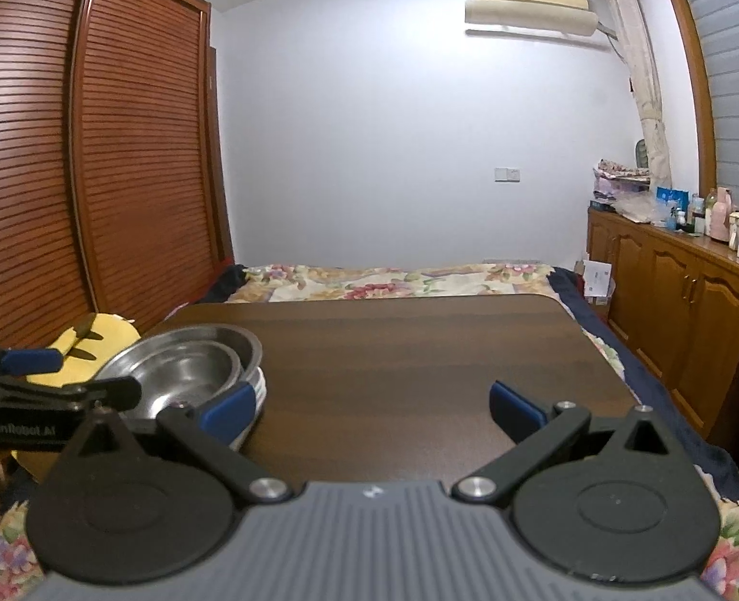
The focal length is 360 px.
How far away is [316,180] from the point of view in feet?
7.193

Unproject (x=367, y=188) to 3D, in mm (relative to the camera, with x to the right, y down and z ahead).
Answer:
(-12, -704, 2158)

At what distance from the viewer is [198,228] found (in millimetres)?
1322

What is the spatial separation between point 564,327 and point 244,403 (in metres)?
0.428

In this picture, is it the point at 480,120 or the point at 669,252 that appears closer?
the point at 669,252

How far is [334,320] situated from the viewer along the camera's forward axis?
0.511 meters

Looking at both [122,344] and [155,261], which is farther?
[155,261]

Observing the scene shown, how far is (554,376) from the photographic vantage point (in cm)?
32.6

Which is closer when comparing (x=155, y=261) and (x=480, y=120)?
(x=155, y=261)

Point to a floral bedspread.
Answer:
[397, 281]

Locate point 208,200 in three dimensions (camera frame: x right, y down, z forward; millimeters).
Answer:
(-683, -421, 1353)

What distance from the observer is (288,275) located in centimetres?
154.4

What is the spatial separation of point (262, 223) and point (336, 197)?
0.564 meters

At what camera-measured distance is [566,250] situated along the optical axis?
6.734ft

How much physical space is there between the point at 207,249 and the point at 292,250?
39.98 inches

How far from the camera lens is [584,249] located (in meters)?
2.021

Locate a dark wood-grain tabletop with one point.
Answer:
(421, 360)

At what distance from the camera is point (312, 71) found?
6.357 ft

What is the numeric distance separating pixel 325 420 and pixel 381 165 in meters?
2.026
